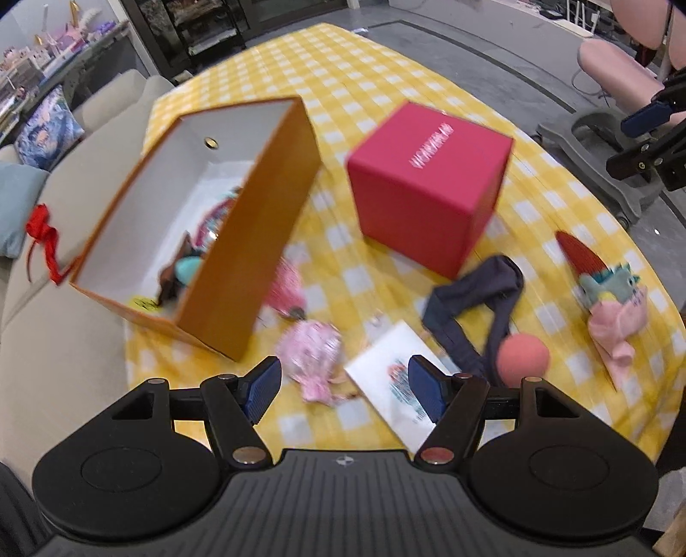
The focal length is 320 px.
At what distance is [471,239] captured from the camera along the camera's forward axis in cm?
26.0

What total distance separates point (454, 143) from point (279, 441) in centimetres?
30.3

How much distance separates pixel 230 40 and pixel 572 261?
2.464m

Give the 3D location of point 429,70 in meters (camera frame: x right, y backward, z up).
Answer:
(0.166, -0.499, 0.412)

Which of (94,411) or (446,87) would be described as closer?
(94,411)

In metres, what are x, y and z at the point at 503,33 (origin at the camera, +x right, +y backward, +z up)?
(0.867, -1.166, 1.368)

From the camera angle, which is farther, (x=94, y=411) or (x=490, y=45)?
(x=490, y=45)

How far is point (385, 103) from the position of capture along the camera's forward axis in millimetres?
461

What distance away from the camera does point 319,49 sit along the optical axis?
62.4 centimetres

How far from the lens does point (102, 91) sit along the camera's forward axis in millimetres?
815

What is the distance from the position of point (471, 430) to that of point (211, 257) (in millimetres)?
226

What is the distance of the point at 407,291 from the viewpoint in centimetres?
30.9

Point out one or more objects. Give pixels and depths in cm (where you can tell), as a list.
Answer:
- open orange box (253, 223): 28.7 cm
- dark blue headband (476, 309): 28.8 cm
- pink patterned pouch (311, 351): 27.0 cm
- coral ball (523, 358): 22.1 cm
- beige sofa (64, 342)
- pink toy (285, 287): 33.6 cm

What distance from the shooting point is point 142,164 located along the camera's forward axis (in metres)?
0.341

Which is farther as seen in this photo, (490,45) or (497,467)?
(490,45)

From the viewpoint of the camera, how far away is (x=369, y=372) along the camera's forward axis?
262mm

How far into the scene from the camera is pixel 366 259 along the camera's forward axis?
332 mm

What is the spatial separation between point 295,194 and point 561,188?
1.110 ft
